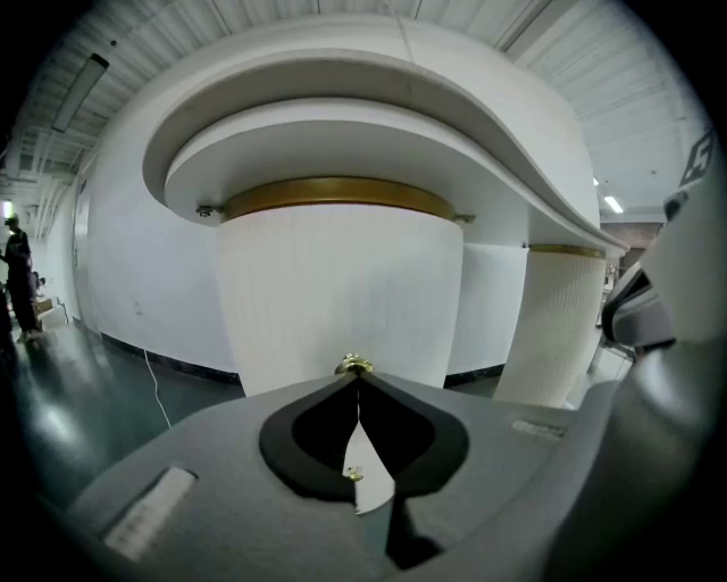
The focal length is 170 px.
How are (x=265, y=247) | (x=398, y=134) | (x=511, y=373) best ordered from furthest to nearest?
(x=511, y=373) → (x=265, y=247) → (x=398, y=134)

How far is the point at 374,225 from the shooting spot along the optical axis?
0.122 meters

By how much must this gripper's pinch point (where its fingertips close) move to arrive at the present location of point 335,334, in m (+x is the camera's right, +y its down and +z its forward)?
(-0.027, -0.018, 0.018)

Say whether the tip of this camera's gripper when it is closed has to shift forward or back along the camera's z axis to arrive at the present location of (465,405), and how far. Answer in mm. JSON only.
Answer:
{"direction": "back", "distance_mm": 53}

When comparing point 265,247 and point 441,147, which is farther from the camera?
point 265,247

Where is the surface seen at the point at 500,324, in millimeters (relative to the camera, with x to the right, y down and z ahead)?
(737, 187, 748)

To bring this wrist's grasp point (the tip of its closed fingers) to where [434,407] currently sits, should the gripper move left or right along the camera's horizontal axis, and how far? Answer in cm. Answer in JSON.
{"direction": "right", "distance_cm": 2.3}

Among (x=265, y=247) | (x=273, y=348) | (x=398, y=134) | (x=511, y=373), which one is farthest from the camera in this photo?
(x=511, y=373)

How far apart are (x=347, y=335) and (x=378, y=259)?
0.205 feet

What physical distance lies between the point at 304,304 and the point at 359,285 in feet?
0.140

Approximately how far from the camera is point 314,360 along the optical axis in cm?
12.8

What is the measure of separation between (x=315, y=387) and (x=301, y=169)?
5.45 inches

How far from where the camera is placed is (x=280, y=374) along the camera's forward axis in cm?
13.1

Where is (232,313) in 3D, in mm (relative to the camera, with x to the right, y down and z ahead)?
(-116, 22, 135)

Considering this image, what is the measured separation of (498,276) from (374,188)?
0.868m

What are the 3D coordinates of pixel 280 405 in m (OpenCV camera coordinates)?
(-0.034, 0.050, 0.061)

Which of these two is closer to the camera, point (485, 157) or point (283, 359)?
point (485, 157)

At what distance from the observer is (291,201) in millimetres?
124

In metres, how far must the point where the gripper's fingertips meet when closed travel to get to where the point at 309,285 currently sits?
0.073

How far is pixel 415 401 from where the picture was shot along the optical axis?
6.6 cm

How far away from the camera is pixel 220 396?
0.630 metres

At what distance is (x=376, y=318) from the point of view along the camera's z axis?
0.428 ft

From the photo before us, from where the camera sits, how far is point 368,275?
12.5 cm

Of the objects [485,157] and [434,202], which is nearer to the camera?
[485,157]

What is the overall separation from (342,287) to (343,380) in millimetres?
63

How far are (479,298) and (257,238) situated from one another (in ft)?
2.878

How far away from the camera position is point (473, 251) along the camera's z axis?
67.2 cm
